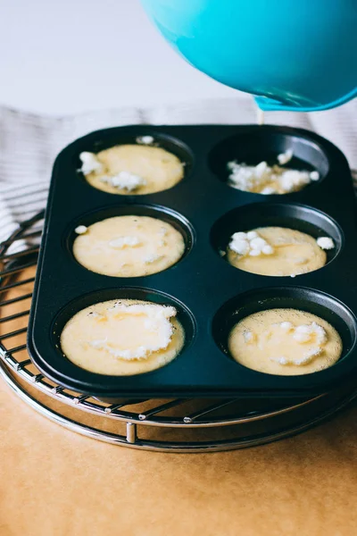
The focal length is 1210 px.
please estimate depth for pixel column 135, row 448 Looks like 598 mm.
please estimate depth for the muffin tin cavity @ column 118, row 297 Looks like 628 mm.
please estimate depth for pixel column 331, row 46 Looks like 536 mm.
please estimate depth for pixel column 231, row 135 Looks like 762 mm.
